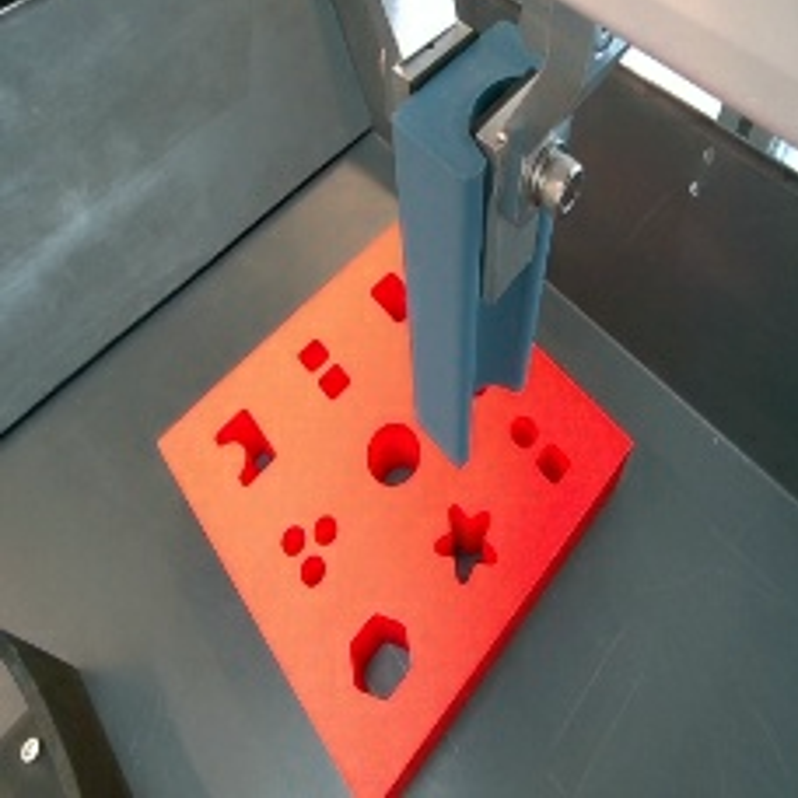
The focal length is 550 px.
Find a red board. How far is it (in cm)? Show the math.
Location: (348, 533)
Endpoints: (241, 365), (508, 632)
Span in the image = √((508 − 241)² + (632 − 365)²) = 378 px
Actual span ≈ 23.0 cm
Distance from the camera = focal length × actual span ÷ span in the image = 550 × 23.0 ÷ 378 = 33.5 cm
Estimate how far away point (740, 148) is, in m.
0.309
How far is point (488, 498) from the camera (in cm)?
34.2
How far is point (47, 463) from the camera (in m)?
0.421
